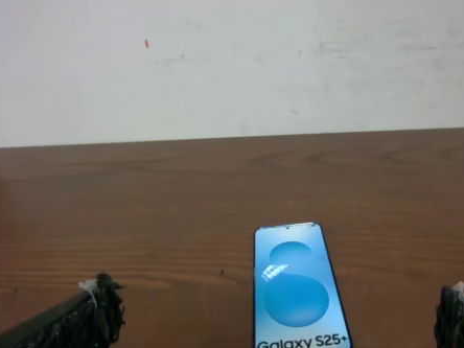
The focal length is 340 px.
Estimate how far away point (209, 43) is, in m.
0.533
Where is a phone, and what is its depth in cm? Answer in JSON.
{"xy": [300, 323], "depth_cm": 26.9}
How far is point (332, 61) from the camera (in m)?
0.547
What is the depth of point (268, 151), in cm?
55.8
